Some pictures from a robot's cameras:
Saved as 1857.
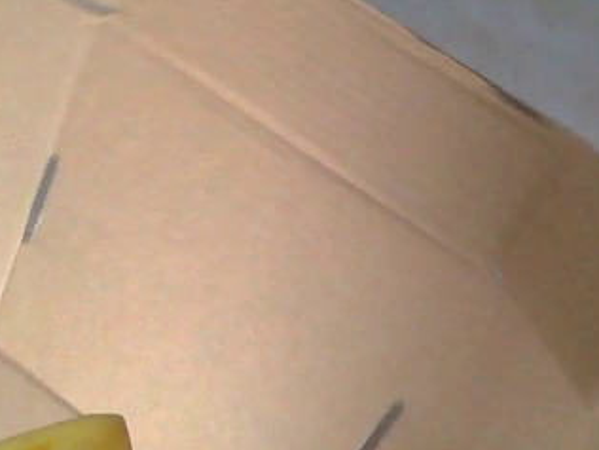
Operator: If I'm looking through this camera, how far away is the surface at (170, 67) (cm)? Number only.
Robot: 23.7
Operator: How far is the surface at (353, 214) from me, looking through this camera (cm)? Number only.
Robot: 22.6
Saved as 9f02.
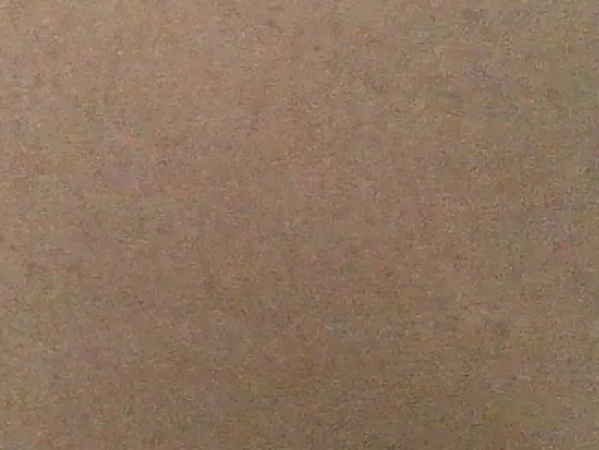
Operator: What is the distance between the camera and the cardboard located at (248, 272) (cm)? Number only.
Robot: 4.9
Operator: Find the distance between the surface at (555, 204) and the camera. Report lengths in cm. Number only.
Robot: 4.9
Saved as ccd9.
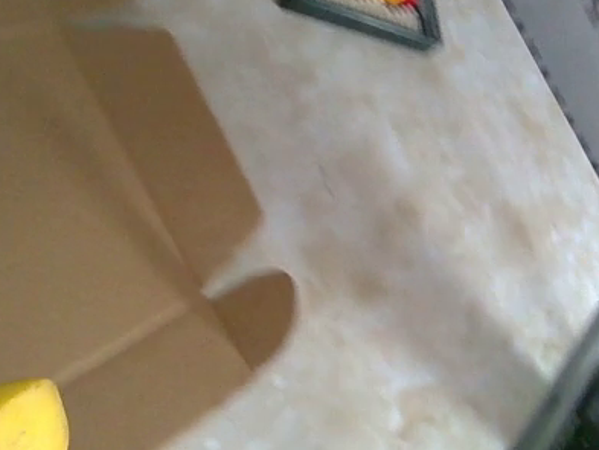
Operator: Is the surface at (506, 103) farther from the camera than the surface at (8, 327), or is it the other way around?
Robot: surface at (506, 103)
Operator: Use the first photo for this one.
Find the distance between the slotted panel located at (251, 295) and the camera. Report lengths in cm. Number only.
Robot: 25.2
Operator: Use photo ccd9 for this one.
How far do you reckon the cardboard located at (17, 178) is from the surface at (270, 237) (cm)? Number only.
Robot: 13.0
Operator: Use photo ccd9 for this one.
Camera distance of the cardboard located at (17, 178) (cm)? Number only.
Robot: 27.8
